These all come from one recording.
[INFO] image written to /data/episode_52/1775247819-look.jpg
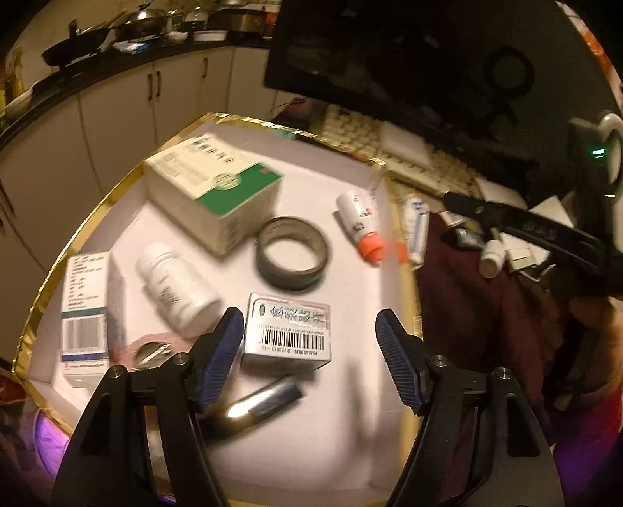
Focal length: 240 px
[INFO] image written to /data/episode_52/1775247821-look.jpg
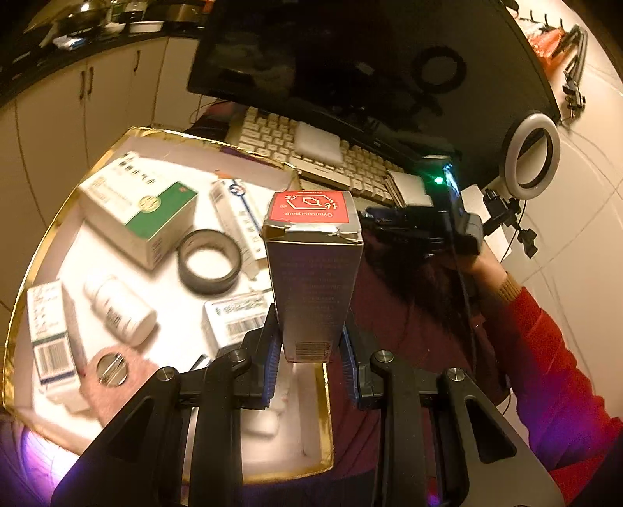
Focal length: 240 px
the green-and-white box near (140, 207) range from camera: 15.3 centimetres.
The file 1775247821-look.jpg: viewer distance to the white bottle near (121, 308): 11.7 centimetres.
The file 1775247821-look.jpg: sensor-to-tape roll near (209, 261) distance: 20.6 centimetres.
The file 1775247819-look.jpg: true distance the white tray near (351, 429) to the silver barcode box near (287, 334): 7.9 centimetres.
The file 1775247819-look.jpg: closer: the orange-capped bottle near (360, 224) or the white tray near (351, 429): The white tray.
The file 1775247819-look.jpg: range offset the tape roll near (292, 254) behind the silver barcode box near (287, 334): 7.6 centimetres.
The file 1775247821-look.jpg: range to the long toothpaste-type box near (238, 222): 22.7 centimetres.
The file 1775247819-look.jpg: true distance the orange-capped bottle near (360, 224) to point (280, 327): 12.9 centimetres.
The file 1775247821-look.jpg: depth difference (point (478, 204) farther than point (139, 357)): 30.3 centimetres.
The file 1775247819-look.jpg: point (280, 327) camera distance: 11.8 centimetres.
